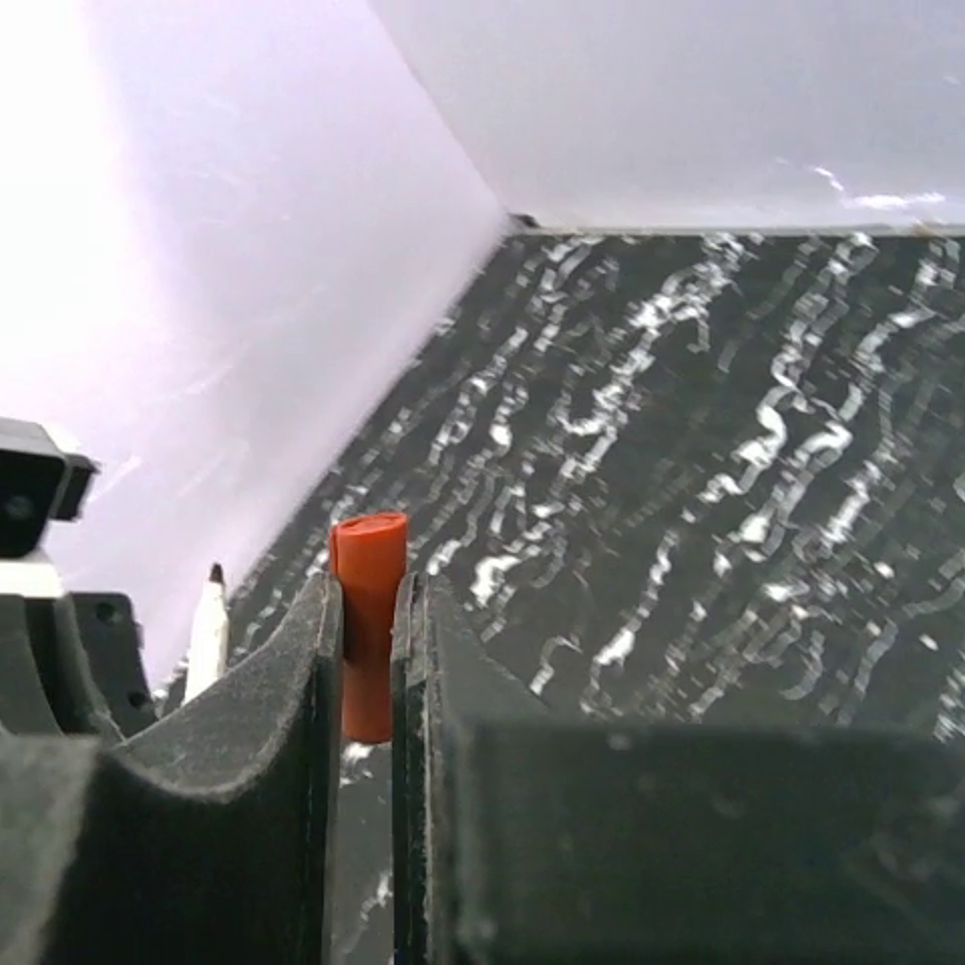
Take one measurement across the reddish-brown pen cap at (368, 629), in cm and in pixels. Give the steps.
Physical size ≈ 3.7 cm
Edges: (368, 515), (368, 742)
Size in pixels = 742 − 515 = 227 px
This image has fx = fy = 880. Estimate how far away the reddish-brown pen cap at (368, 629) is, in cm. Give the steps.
Distance = focal length × physical size / size in pixels = 880 × 3.7 / 227 = 14.3 cm
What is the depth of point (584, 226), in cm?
83.8
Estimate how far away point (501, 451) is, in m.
0.707
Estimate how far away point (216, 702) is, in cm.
8.9
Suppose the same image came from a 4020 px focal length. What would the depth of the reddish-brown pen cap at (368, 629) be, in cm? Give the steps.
Distance = focal length × physical size / size in pixels = 4020 × 3.7 / 227 = 65.5 cm
